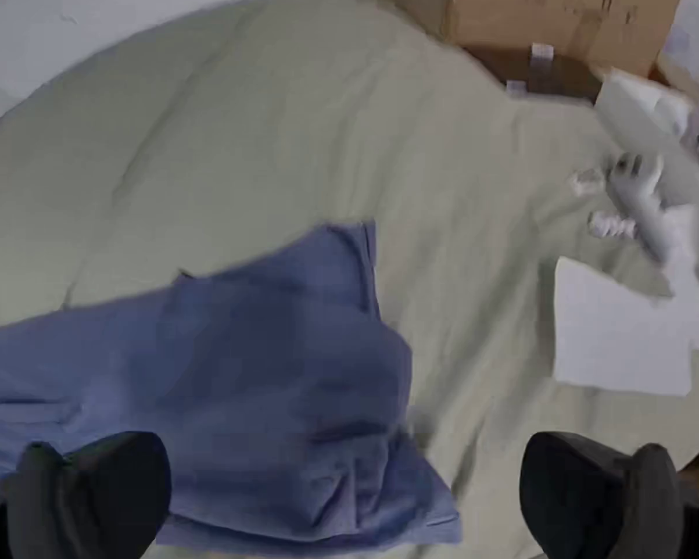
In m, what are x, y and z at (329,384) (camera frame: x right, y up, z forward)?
(-0.012, -0.064, 0.192)

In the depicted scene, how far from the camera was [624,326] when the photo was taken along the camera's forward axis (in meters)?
0.189

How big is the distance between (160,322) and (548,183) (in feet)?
1.168

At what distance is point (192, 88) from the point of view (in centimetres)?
38.4

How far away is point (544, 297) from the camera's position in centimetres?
21.4

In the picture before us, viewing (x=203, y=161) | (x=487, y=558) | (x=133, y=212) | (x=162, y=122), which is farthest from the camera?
(x=162, y=122)

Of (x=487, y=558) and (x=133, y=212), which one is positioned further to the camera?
(x=133, y=212)

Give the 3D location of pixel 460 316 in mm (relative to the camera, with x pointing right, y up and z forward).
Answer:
(74, -24, 212)

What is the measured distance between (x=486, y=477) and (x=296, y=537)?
11.5cm

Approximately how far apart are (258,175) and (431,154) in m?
0.160

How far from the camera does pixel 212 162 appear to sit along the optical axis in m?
0.295

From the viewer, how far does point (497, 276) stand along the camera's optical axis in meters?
0.225

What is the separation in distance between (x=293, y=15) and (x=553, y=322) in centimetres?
69.8

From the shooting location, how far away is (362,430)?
17.8 centimetres

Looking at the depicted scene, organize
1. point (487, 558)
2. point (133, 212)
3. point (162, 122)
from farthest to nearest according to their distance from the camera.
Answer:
1. point (162, 122)
2. point (133, 212)
3. point (487, 558)

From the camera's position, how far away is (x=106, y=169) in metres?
0.312

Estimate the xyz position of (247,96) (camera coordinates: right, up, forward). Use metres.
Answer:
(-0.125, 0.227, 0.355)

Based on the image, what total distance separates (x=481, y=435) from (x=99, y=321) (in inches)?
11.57

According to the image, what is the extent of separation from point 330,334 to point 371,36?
1.589 feet

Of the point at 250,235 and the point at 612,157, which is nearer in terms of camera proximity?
the point at 250,235

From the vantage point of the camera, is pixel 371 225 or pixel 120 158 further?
pixel 120 158

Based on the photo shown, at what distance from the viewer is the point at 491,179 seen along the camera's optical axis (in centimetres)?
27.2

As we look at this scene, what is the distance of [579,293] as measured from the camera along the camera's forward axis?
0.200 metres
